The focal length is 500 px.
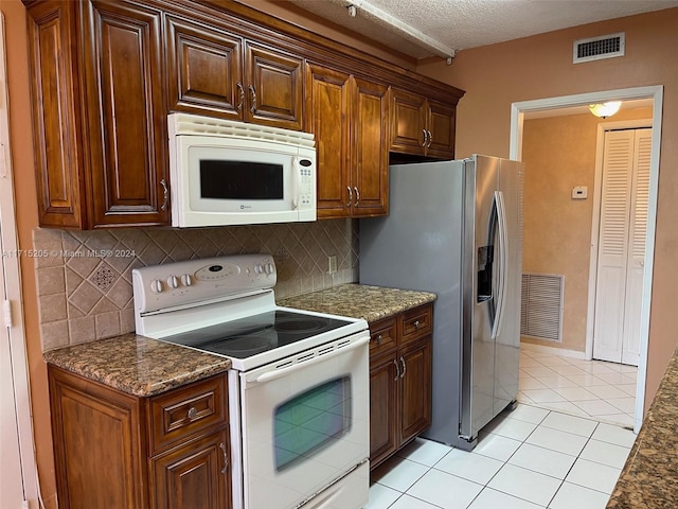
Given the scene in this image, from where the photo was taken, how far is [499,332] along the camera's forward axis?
3.17 metres

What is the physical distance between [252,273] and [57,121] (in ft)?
3.59

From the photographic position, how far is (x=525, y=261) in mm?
4977

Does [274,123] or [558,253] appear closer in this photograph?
[274,123]

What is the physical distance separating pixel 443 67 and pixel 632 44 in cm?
128

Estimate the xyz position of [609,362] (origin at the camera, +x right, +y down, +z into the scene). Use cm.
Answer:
(251, 100, 460)

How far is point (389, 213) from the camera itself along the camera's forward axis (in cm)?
313

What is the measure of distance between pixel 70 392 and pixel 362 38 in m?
2.85

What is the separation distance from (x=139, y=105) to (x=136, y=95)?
0.03 meters

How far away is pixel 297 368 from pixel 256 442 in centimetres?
30

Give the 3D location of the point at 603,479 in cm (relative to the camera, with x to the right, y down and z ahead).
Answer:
(141, 120, 265)

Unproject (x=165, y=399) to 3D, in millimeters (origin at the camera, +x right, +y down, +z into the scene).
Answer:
(-550, 459, 1576)

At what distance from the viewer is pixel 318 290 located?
312 cm

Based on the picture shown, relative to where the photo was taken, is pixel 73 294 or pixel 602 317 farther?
pixel 602 317

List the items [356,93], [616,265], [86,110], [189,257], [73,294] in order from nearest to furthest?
[86,110] → [73,294] → [189,257] → [356,93] → [616,265]

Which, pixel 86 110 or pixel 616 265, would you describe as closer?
pixel 86 110

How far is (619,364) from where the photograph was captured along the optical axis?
179 inches

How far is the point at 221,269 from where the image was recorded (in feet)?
7.69

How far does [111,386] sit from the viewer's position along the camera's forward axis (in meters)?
1.60

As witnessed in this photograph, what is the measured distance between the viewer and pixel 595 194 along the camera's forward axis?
4.54 m

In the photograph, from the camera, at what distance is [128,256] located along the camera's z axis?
2.10 meters

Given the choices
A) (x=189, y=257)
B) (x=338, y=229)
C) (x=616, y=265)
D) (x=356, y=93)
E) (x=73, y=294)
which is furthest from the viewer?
(x=616, y=265)

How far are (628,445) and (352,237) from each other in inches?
84.0
